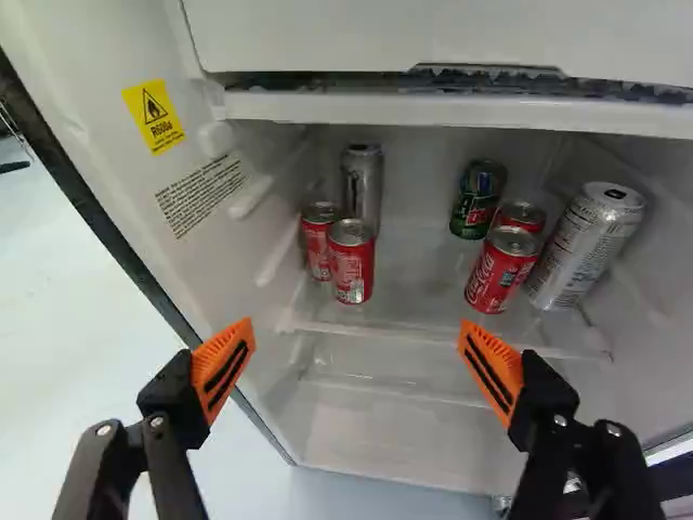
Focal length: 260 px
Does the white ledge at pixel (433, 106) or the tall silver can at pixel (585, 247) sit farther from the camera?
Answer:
tall silver can
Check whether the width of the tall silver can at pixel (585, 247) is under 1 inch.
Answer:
no
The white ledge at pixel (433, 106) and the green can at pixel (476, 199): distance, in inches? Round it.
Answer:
11
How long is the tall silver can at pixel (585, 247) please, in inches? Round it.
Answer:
6
